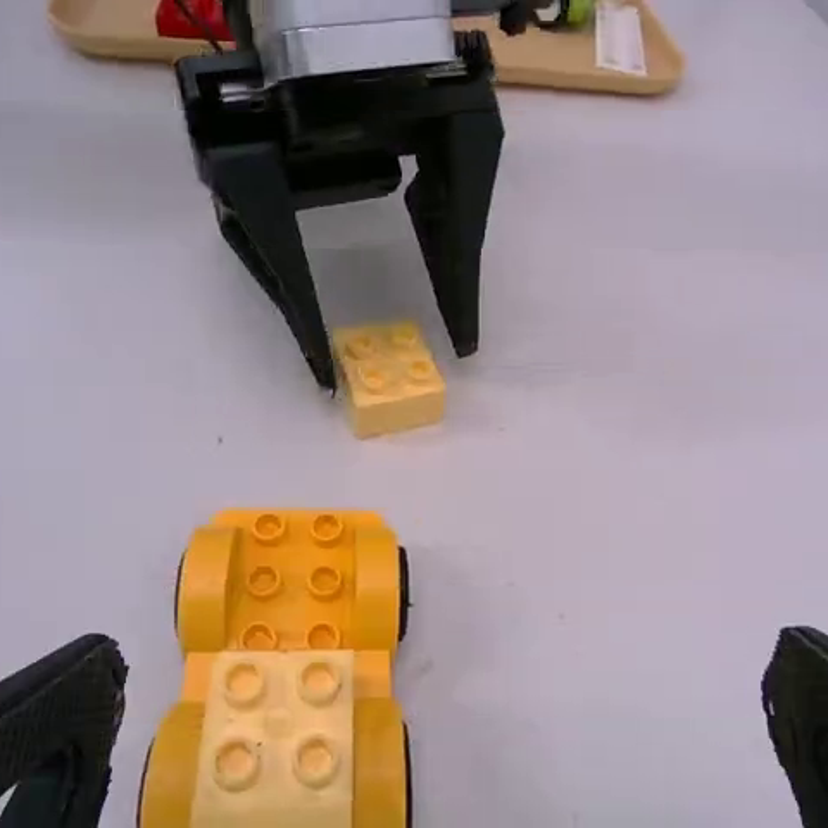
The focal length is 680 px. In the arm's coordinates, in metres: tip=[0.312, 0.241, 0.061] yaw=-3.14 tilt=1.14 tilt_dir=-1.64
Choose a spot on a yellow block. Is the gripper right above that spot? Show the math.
Yellow block: at (395, 383)
Where the gripper would land: (405, 776)
Gap right in the image ≈ -0.007 m
Gap up in the image ≈ 0.125 m
Image right, in the arm's axes = (cos(yaw), sin(yaw)) = (cos(-3.14), sin(-3.14)) = (-1.000, -0.002)
Image up, in the arm's axes = (-sin(yaw), cos(yaw)) = (0.002, -1.000)
Move = gap right × image right + gap up × image up = -0.007 × (-1.000, -0.002) + 0.125 × (0.002, -1.000) = (0.007, -0.125) m
Target = tip + move = (0.312, 0.241) + (0.007, -0.125) = (0.319, 0.116) m
Length of the move = √(0.007² + (-0.125)²) = 0.125 m
Lined up (within 0.02 m)? 0.125 ≥ 0.02, so no
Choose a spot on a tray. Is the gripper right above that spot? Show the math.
Tray: at (95, 26)
Where the gripper would land: (405, 776)
Gap right in the image ≈ -0.192 m
Gap up in the image ≈ 0.385 m
Image right, in the arm's axes = (cos(yaw), sin(yaw)) = (cos(-3.14), sin(-3.14)) = (-1.000, -0.002)
Image up, in the arm's axes = (-sin(yaw), cos(yaw)) = (0.002, -1.000)
Move = gap right × image right + gap up × image up = -0.192 × (-1.000, -0.002) + 0.385 × (0.002, -1.000) = (0.193, -0.385) m
Target = tip + move = (0.312, 0.241) + (0.193, -0.385) = (0.505, -0.144) m
Length of the move = √(0.193² + (-0.385)²) = 0.431 m
Lined up (within 0.02 m)? 0.431 ≥ 0.02, so no
